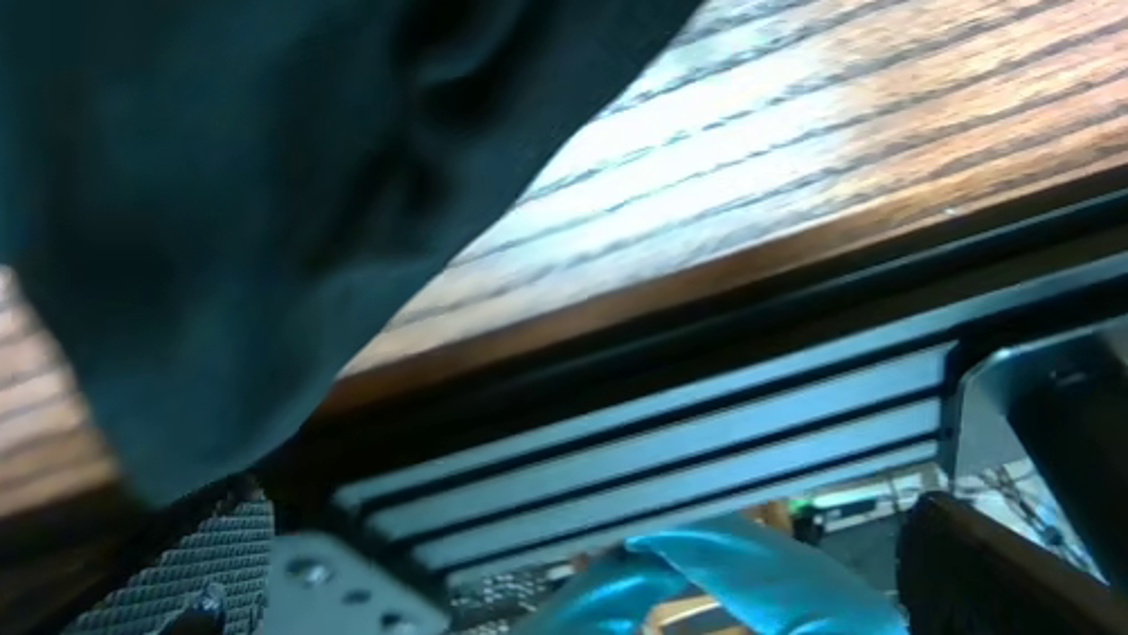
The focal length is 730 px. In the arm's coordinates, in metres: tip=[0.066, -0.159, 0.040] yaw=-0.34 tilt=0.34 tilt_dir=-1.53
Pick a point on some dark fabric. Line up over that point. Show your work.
Dark fabric: pixel (253, 102)
Spot straight below the gripper: (549, 245)
Offset right in the image ≈ -0.041 m
Offset up in the image ≈ 0.034 m
Image right, in the arm's axes = (cos(yaw), sin(yaw)) = (cos(-0.34), sin(-0.34)) = (0.943, -0.333)
Image up, in the arm's axes = (-sin(yaw), cos(yaw)) = (0.333, 0.943)
Move = offset right × image right + offset up × image up = -0.041 × (0.943, -0.333) + 0.034 × (0.333, 0.943) = (-0.027, 0.046) m
Goal = tip + move = (0.066, -0.159) + (-0.027, 0.046) = (0.039, -0.113) m
Distance to move = √((-0.027)² + 0.046²) = 0.053 m
Lined up before moving (within 0.02 m)? 0.053 ≥ 0.02, so no
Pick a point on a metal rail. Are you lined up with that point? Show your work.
Metal rail: pixel (768, 417)
Spot straight below the gripper: (549, 245)
Offset right in the image ≈ 0.045 m
Offset up in the image ≈ -0.043 m
Image right, in the arm's axes = (cos(yaw), sin(yaw)) = (cos(-0.34), sin(-0.34)) = (0.943, -0.333)
Image up, in the arm's axes = (-sin(yaw), cos(yaw)) = (0.333, 0.943)
Move = offset right × image right + offset up × image up = 0.045 × (0.943, -0.333) + (-0.043) × (0.333, 0.943) = (0.028, -0.056) m
Goal = tip + move = (0.066, -0.159) + (0.028, -0.056) = (0.094, -0.215) m
Distance to move = √(0.028² + (-0.056)²) = 0.063 m
Lined up (within 0.02 m)? 0.063 ≥ 0.02, so no
